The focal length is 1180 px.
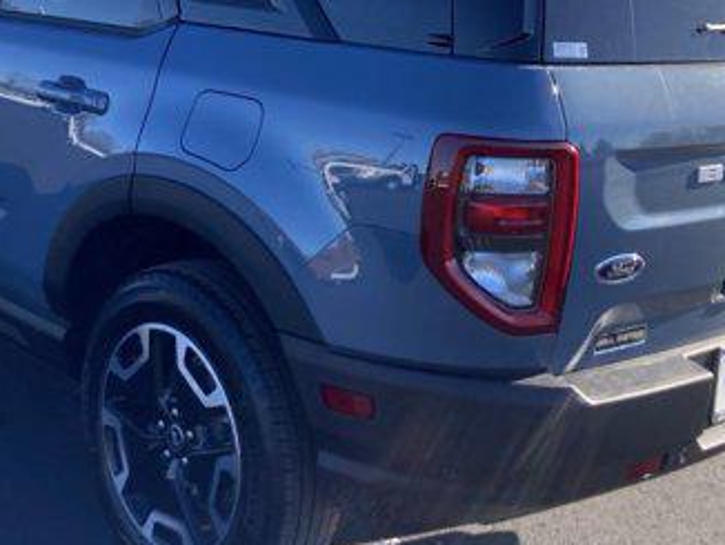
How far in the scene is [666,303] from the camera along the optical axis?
8.68 ft

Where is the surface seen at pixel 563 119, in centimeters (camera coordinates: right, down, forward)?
(39, -30, 232)

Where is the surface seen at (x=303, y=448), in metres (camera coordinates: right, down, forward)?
(-0.13, 0.39, 2.67)

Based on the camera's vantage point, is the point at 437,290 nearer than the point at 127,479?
Yes

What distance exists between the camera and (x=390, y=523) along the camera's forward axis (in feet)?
8.95

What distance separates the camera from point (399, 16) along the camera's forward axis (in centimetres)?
246

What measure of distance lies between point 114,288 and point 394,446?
1129mm

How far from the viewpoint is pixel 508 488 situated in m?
2.50

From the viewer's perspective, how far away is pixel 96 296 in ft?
10.9

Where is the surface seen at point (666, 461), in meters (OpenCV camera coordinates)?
(0.67, 0.42, 2.72)

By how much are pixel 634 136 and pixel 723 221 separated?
40 centimetres

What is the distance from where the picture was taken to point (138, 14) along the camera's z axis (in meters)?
3.01

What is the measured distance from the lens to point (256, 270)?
8.58 ft

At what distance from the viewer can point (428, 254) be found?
2.35 meters

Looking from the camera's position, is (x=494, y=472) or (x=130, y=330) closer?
(x=494, y=472)

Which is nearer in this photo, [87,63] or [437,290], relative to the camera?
[437,290]

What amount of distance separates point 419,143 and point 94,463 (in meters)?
1.45

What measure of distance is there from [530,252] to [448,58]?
420 mm

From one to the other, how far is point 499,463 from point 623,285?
450 millimetres

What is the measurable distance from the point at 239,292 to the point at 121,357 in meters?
0.51

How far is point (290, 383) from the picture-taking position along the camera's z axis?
2.66 metres
